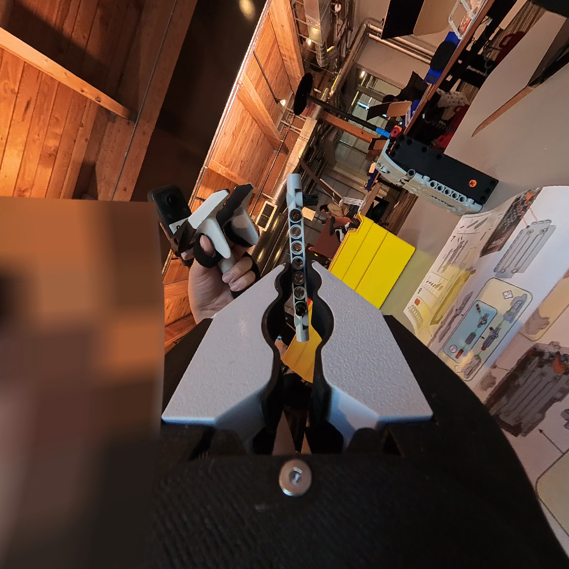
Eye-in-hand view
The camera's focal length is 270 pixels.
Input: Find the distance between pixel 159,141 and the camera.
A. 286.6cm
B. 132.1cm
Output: A
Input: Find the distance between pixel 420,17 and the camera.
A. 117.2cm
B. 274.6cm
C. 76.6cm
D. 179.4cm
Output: D
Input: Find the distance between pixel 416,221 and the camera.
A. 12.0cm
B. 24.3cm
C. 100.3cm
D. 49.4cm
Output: D
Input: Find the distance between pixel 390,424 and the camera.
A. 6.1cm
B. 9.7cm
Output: A
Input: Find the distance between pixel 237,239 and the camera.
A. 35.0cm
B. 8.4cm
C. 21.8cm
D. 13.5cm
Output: A
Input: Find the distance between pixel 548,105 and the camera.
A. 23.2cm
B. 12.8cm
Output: A
